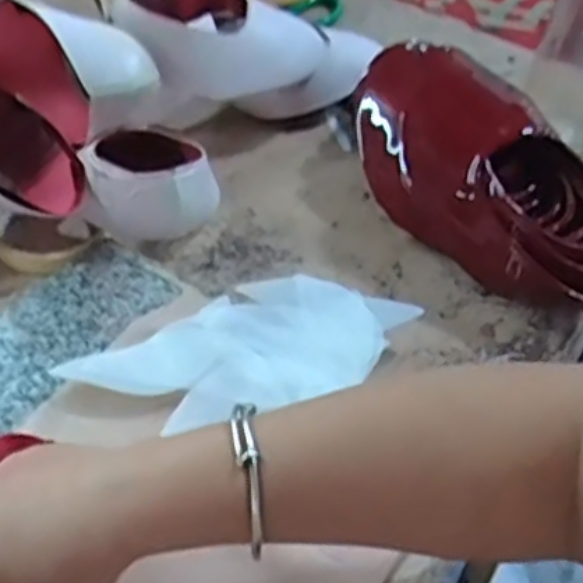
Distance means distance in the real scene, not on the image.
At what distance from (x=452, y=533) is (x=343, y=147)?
0.43 metres

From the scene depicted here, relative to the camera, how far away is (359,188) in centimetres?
65.9

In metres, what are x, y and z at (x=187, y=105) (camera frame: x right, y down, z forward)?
(-0.088, -0.158, 0.693)

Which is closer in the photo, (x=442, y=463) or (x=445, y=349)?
(x=442, y=463)

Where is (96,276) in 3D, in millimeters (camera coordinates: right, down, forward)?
(-133, -10, 562)

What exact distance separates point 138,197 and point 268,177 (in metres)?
0.14

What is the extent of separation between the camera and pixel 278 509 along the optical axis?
331 millimetres

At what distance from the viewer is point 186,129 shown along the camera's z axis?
0.72m

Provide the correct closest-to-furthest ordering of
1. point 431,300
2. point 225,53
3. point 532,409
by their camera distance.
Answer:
point 532,409, point 431,300, point 225,53

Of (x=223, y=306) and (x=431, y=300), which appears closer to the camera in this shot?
(x=223, y=306)

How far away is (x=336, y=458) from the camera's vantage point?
32.6 cm

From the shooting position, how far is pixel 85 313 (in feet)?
1.77

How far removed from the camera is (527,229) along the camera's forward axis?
1.756 ft

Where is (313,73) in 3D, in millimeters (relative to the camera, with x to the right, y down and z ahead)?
(19, -189, 705)

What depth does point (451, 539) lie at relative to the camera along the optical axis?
0.33 metres

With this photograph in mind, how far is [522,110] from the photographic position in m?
0.60

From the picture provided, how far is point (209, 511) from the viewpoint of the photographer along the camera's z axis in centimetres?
32.9

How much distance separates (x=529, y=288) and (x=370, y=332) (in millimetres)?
124

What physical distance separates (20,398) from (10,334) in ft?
0.17

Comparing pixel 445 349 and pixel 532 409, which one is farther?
pixel 445 349

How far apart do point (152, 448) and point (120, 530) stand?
3.5cm

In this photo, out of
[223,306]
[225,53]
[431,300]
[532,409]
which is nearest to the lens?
[532,409]

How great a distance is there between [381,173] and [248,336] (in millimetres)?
187
